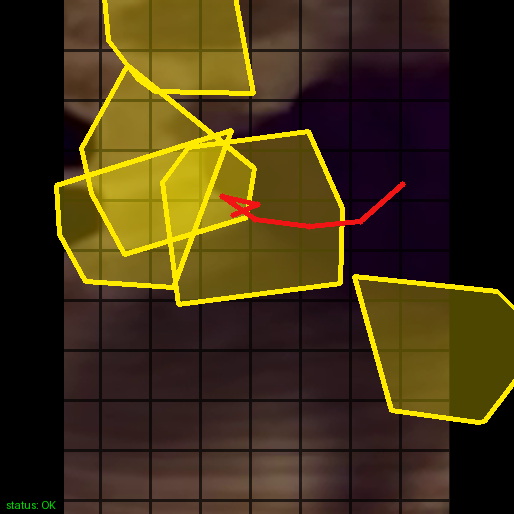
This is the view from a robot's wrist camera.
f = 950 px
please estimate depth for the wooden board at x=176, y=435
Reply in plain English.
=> Close to 10.9 inches.
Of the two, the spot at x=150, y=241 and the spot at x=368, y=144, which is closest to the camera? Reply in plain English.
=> Closer: the spot at x=368, y=144
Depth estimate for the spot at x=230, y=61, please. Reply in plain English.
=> Around 11.5 inches.
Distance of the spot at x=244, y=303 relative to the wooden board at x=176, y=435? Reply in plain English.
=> They're about 1.7 inches apart.
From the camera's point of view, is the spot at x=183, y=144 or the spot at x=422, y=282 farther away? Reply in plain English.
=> The spot at x=183, y=144, I'd say.
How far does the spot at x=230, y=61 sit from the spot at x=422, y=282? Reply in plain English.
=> My estimate is 4.1 inches.
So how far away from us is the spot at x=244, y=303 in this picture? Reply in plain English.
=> Looks like 11.0 inches.
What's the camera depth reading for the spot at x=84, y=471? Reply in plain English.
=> Roughly 11.1 inches.
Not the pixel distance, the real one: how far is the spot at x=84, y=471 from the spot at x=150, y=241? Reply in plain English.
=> Around 2.9 inches, point to point.
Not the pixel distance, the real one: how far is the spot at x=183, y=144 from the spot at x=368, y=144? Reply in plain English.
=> Somewhere around 3.2 inches.
